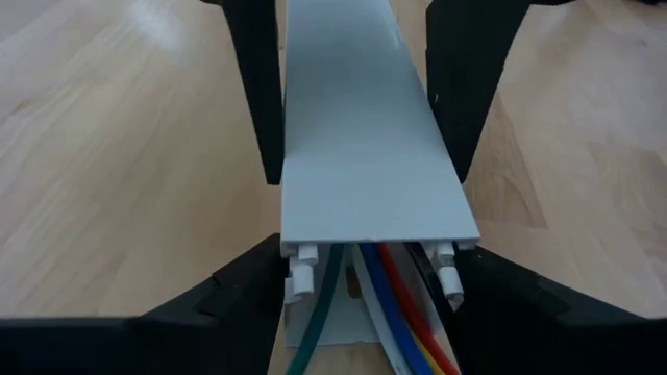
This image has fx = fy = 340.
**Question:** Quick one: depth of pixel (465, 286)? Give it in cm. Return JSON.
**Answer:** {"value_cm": 8.9}

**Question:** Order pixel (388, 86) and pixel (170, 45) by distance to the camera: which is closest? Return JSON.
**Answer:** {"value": "pixel (388, 86)"}

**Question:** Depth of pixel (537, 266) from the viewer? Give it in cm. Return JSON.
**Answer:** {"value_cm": 13.5}

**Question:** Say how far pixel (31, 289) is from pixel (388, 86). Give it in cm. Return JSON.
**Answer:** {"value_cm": 13.6}

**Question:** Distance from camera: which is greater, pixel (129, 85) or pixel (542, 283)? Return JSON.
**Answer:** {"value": "pixel (129, 85)"}

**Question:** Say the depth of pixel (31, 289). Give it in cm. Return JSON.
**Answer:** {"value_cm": 11.0}

